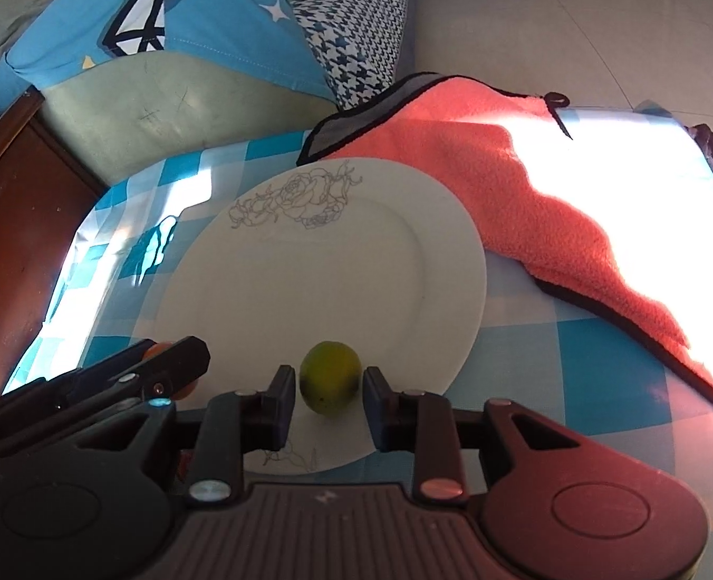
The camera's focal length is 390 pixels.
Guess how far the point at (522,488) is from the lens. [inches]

2.2 in

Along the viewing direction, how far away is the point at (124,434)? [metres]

0.072 m

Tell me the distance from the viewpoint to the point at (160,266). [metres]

0.293 m

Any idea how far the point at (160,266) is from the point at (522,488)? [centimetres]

30.7 cm

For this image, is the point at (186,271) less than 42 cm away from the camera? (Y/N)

Y

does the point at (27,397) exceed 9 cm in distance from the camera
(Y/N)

Y

